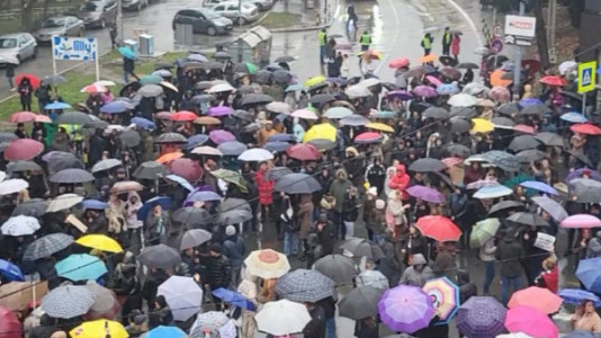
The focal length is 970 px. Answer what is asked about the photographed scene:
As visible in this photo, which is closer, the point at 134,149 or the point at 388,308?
the point at 388,308

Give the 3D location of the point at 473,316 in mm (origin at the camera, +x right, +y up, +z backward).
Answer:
(2082, -1770, -11795)

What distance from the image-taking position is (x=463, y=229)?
17608 mm

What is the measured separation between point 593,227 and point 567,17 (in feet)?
116

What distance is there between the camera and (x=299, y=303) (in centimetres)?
1247

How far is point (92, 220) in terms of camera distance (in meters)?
16.6

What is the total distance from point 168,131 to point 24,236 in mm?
7514

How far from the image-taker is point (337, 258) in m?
13.5

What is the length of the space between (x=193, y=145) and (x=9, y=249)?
5012mm

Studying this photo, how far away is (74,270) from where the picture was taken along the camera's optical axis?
1362cm

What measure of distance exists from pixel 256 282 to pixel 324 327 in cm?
148

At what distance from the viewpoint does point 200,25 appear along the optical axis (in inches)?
1891

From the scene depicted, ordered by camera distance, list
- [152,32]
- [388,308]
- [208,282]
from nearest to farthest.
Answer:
[388,308] < [208,282] < [152,32]

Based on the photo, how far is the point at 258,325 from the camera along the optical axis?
11.9 meters

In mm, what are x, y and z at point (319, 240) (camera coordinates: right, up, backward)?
(295, -1142, -15558)

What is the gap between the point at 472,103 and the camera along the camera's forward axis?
23791 mm

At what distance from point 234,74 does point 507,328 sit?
20121mm

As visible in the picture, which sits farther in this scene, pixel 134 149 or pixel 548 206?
pixel 134 149

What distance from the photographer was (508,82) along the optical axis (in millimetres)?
28756

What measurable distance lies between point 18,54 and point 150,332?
3125 cm

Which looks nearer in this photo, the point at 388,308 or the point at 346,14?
the point at 388,308

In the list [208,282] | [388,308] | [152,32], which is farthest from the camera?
[152,32]

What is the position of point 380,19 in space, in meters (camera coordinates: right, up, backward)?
(4.41, 8.19, -53.28)
